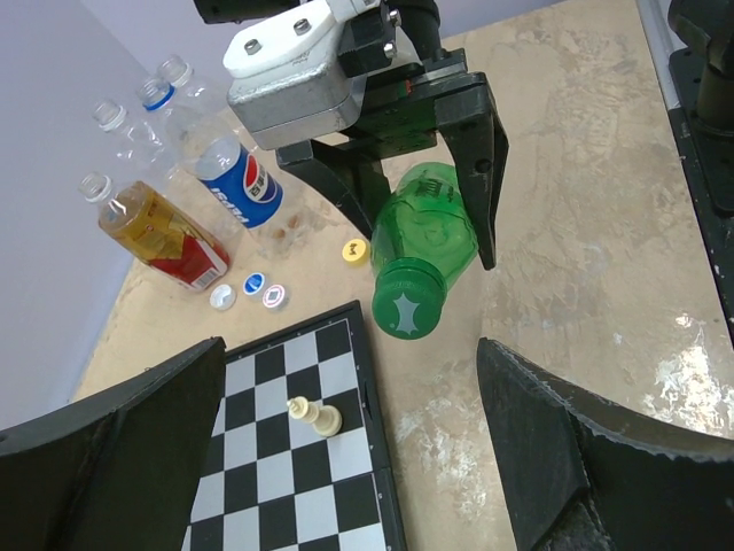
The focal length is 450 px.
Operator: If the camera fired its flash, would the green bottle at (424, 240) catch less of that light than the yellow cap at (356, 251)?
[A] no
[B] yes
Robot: A
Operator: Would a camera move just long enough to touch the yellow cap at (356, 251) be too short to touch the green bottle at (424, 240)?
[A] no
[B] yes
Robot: A
